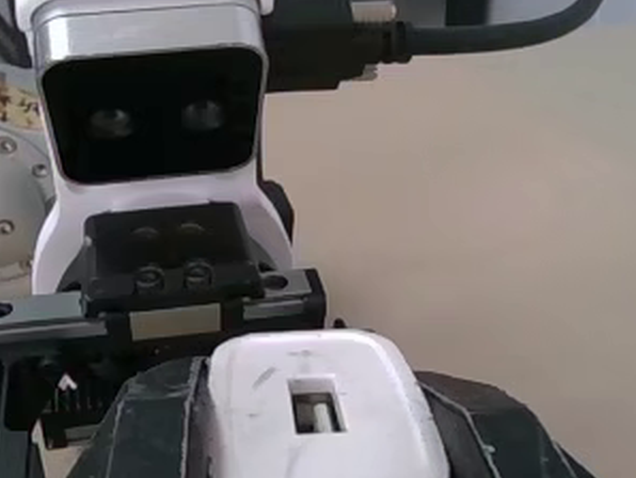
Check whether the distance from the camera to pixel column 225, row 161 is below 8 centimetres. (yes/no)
No.
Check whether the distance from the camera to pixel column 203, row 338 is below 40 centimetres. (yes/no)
Yes.
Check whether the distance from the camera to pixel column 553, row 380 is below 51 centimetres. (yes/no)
Yes.
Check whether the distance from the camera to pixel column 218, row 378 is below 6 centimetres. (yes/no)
No.
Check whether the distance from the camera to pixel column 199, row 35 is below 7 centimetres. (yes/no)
No.
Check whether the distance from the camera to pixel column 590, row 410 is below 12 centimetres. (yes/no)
No.
